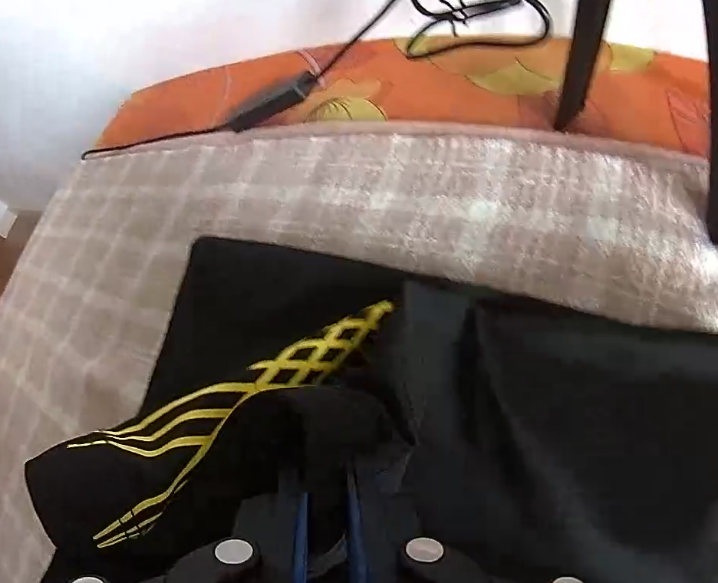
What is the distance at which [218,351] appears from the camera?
7.37 inches

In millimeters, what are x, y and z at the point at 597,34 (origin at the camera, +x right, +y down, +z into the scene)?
(90, -97, 142)

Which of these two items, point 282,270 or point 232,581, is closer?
point 232,581

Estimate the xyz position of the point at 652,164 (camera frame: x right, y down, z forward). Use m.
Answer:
(0.117, -0.053, 0.159)

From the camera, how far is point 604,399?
12.3 cm

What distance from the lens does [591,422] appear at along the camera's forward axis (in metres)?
0.12

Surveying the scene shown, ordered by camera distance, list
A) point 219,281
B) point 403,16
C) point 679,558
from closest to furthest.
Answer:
point 679,558 → point 219,281 → point 403,16

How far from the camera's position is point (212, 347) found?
0.621ft

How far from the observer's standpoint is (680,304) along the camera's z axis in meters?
0.13

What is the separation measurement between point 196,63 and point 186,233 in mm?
210

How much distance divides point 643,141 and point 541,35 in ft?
0.32

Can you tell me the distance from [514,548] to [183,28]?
40.0cm

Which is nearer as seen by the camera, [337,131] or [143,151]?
[337,131]

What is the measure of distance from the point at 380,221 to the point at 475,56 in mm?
124

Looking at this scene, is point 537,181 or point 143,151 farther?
point 143,151

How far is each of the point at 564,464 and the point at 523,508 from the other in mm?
17

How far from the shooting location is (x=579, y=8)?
0.448ft

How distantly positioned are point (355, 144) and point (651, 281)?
147 mm

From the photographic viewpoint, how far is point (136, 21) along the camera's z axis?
32.7cm

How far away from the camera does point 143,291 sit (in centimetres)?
24.4

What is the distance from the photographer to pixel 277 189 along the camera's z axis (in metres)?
0.23

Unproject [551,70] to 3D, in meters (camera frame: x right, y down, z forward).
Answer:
(0.100, -0.115, 0.211)

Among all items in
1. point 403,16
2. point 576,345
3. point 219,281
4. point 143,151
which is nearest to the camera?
point 576,345
